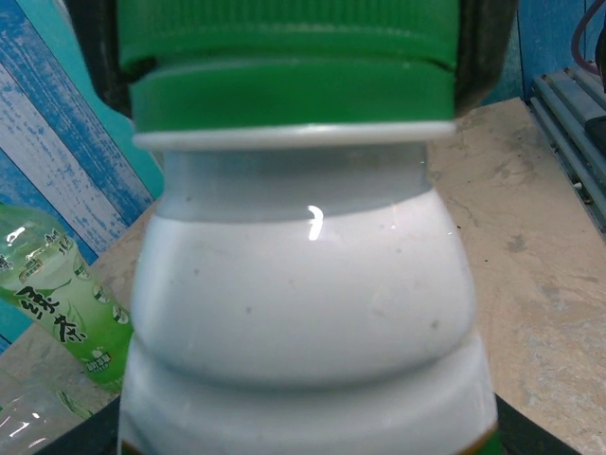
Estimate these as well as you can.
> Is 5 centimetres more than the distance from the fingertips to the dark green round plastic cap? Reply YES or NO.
NO
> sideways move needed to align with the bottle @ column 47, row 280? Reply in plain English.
Laterally, the bottle @ column 47, row 280 lies away from the gripper tips by 20.4 centimetres left.
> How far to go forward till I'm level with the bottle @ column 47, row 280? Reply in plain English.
Counting only the direction the gripper points, the bottle @ column 47, row 280 is ahead of the jaw tips by 16.7 centimetres.
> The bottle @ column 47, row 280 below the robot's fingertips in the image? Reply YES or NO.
NO.
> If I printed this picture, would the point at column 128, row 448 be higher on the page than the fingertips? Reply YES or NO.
NO.
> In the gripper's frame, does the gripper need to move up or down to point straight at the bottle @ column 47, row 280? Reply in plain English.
To aim directly at the bottle @ column 47, row 280, the end effector must shift, in its own frame, down.
